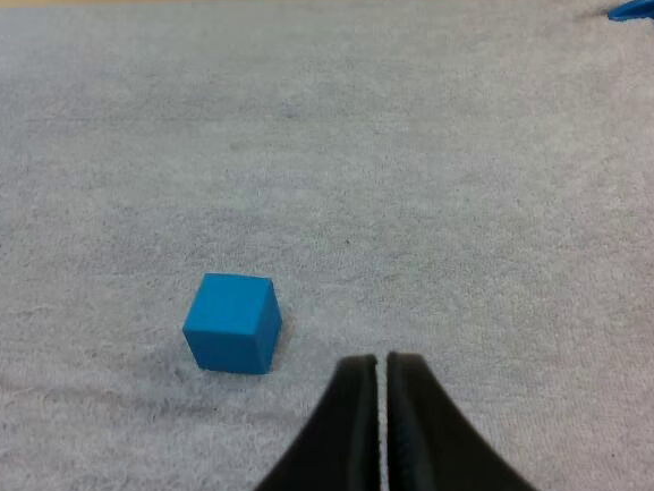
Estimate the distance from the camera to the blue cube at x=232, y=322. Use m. From the lens, the blue cube at x=232, y=322 is about 0.352 metres away.
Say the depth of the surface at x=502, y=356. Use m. The distance from the camera to the surface at x=502, y=356 is 0.366 metres.
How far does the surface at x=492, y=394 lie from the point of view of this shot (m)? Looking through the camera, the surface at x=492, y=394 is about 0.351 metres away.
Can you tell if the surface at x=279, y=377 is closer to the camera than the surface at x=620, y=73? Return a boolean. True
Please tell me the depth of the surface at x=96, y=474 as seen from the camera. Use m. The distance from the camera to the surface at x=96, y=474 comes out to 0.345 metres.
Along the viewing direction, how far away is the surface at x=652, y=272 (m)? From where the picture was taken, the surface at x=652, y=272 is about 0.395 metres away.
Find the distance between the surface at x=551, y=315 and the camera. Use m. From the look of it, the surface at x=551, y=315 is 0.381 metres from the camera.
